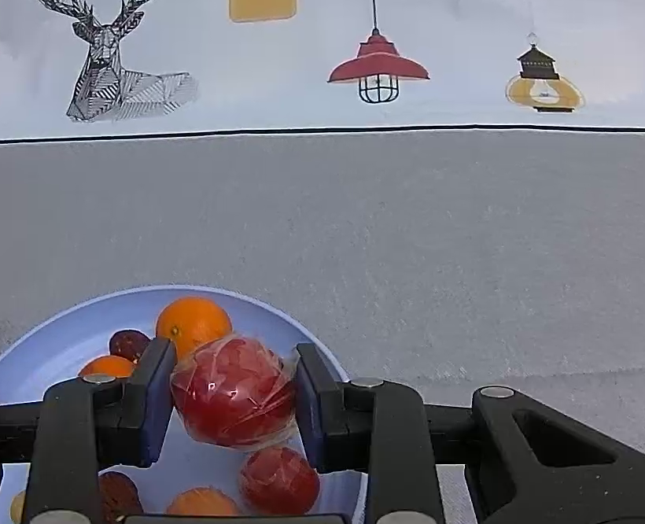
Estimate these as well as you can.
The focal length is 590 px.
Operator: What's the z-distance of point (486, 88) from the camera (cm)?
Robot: It's about 45 centimeters away.
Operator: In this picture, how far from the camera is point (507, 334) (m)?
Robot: Its depth is about 0.30 meters.
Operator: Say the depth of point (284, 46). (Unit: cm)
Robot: Roughly 48 centimeters from the viewpoint.
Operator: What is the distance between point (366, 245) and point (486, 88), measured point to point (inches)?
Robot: Roughly 8 inches in a straight line.
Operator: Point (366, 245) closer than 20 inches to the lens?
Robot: yep
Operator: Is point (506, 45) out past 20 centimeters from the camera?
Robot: yep
